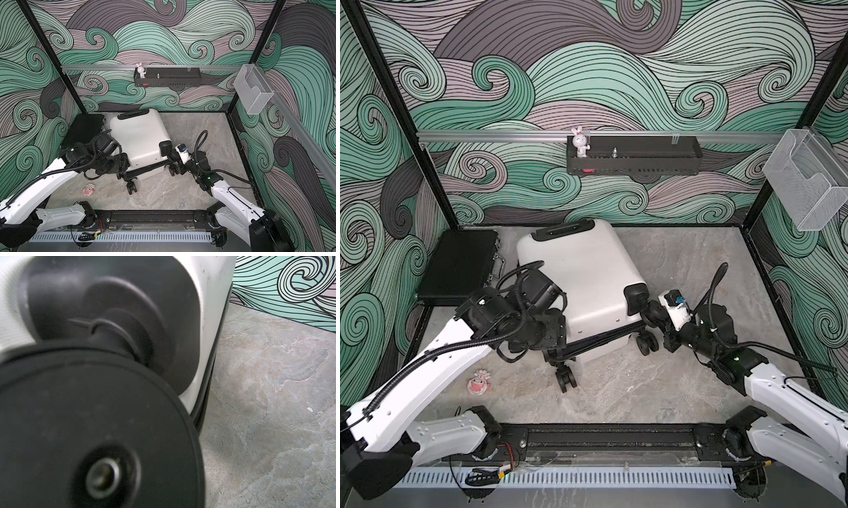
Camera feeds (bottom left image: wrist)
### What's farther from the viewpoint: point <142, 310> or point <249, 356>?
Point <249, 356>.

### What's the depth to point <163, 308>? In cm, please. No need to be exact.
7 centimeters.

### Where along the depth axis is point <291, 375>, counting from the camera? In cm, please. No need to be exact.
30 centimeters.

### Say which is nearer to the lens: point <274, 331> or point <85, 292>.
Point <85, 292>.

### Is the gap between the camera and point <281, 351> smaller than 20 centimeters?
No.

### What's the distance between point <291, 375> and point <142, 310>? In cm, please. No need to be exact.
35 centimeters.

